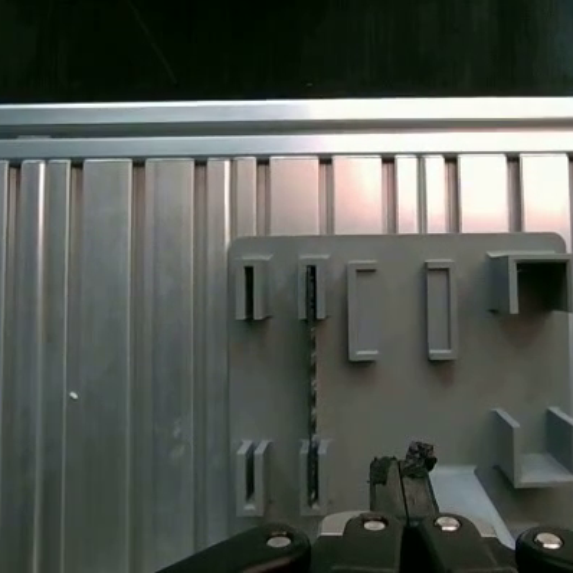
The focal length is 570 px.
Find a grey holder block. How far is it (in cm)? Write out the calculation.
Position in the image: (529, 284)
Opposite edges: (492, 284), (571, 281)
Size in the image = √((571 − 492)² + (284 − 281)²) = 79 px
True size ≈ 4.4 cm
Depth = focal length × true size ÷ size in the image = 570 × 4.4 ÷ 79 = 31.7 cm
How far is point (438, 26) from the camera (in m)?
1.21
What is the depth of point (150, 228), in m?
0.36
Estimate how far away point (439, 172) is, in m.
0.36
